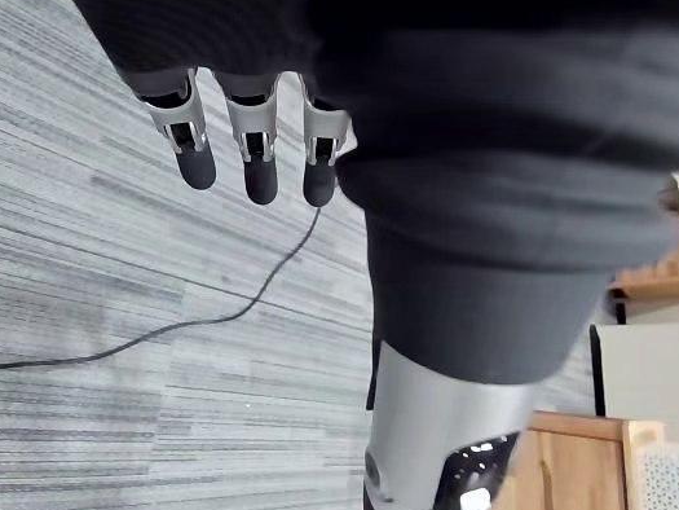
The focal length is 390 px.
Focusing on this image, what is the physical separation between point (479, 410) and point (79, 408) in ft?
2.119

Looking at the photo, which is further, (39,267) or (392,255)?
(39,267)

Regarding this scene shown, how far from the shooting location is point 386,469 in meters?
0.083

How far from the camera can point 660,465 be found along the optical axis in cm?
82.2

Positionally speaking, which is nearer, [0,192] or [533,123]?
[533,123]

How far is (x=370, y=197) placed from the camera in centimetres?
6.3

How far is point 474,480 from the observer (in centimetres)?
7.7

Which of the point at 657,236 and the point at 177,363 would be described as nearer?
the point at 657,236

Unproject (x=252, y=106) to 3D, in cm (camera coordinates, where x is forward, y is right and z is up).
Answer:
(13.3, -3.0, 5.0)

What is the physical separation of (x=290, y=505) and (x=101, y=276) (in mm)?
550

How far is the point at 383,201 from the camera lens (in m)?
0.061

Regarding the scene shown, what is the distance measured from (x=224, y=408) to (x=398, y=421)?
698mm

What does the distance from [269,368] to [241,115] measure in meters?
0.690

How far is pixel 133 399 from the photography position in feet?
1.962

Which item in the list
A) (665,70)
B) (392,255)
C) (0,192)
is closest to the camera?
(665,70)

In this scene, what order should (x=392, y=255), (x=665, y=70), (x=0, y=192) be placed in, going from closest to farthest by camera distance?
(x=665, y=70) → (x=392, y=255) → (x=0, y=192)

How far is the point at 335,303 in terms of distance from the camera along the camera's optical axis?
894 mm

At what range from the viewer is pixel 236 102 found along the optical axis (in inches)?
5.13

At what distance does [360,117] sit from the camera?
0.196 ft

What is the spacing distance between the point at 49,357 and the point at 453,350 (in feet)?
2.090

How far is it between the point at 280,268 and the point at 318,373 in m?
0.241

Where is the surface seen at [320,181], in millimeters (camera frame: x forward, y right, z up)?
(178, -9, 33)

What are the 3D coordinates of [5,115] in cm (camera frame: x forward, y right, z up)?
(52.8, -45.5, 18.9)
